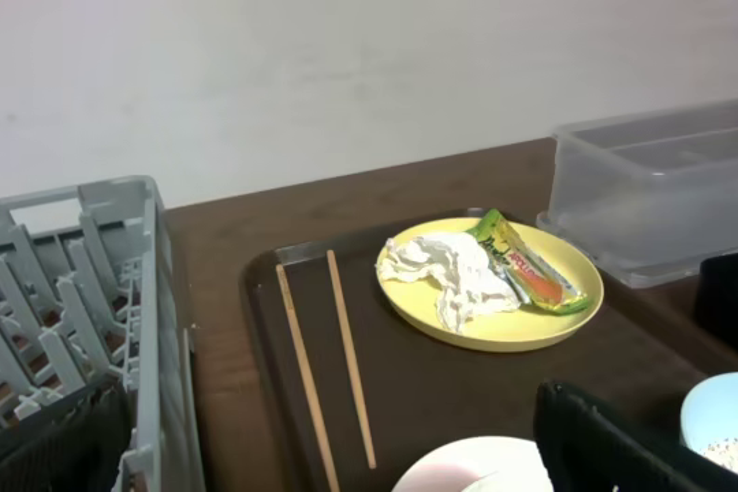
Operator: Which way is the plate located at (524, 330) from the fingertips, left or right, and how far, in cm?
Robot: Best guess: 15.1 cm right.
Operator: If the end effector should aim straight at the pale blue bowl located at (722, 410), what in-plane move is needed, in cm?
Robot: 21.1 cm right and 11.0 cm down should do it.
Operator: Find the depth of the pale blue bowl. Report lengths in cm.
Robot: About 23.4 cm.
Operator: What's the remaining forward stroke to the plate located at (524, 330), in cm?
Robot: The plate located at (524, 330): 20.7 cm.
